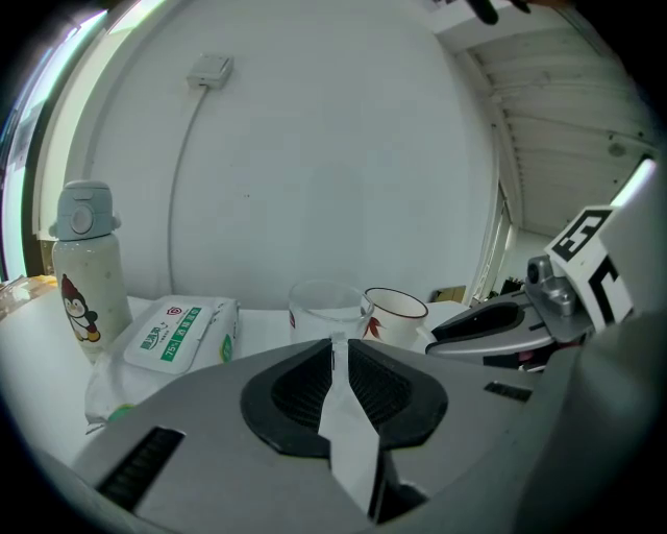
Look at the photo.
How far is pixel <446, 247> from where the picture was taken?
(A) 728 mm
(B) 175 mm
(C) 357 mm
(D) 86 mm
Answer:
(A)
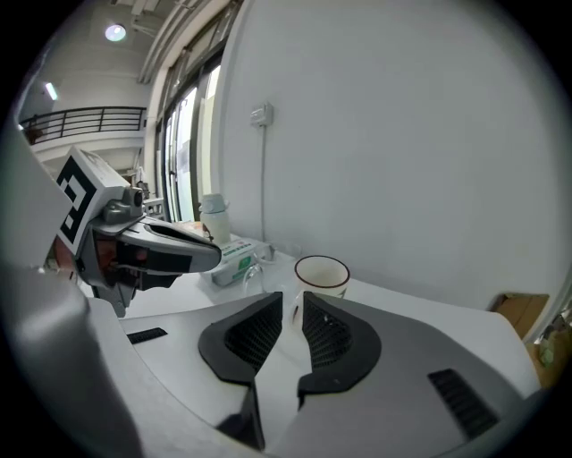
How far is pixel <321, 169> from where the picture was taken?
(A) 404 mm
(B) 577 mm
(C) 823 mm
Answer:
(A)
